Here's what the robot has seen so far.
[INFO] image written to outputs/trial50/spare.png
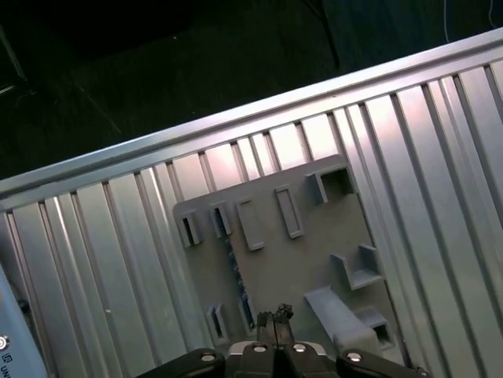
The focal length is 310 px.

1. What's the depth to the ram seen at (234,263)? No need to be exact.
35 cm
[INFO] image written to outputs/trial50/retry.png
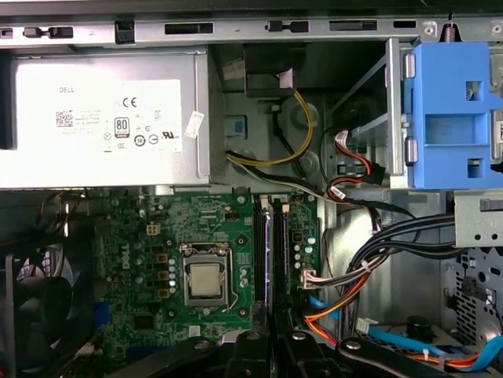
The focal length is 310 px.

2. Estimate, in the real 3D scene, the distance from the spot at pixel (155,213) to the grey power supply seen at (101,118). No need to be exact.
16 cm
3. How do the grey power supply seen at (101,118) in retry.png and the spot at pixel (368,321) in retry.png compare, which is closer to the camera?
The grey power supply seen at (101,118) in retry.png
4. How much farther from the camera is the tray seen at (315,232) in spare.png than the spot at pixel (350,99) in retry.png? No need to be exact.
9 cm
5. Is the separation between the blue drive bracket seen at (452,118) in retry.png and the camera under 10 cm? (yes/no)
No
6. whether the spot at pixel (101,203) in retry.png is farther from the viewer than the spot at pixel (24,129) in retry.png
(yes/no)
Yes
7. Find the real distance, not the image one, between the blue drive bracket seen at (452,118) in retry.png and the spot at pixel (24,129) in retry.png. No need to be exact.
25 cm
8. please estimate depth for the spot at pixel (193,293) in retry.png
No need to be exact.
32 cm
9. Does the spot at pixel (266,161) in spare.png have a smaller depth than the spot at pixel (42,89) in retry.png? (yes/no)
No
